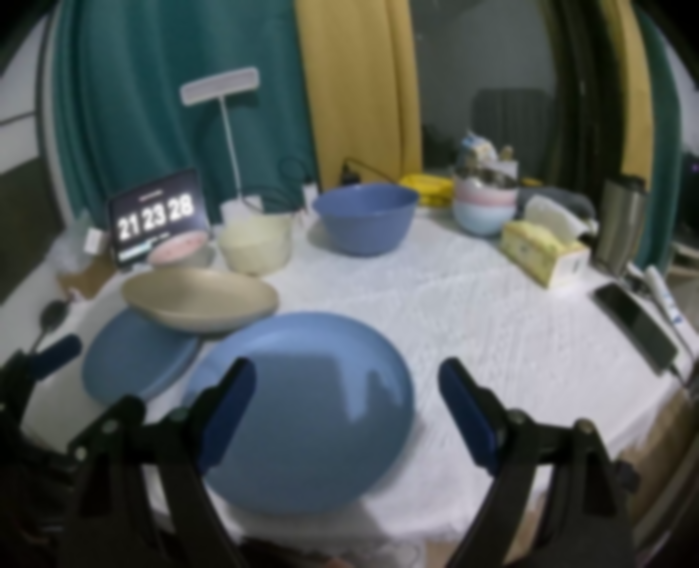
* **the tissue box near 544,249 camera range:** 27.4 centimetres
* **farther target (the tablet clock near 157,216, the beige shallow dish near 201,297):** the tablet clock
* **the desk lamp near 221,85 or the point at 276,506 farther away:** the desk lamp near 221,85
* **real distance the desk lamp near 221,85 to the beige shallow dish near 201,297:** 39.3 centimetres
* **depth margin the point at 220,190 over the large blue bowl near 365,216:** 23.0 centimetres
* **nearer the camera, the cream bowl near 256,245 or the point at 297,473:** the point at 297,473
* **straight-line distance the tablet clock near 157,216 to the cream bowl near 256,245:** 33.7 centimetres
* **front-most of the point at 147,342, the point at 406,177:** the point at 147,342
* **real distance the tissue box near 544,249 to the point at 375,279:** 23.3 centimetres
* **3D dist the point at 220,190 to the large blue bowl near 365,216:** 41.9 centimetres
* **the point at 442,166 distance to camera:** 79.2 centimetres
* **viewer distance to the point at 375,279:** 35.6 centimetres
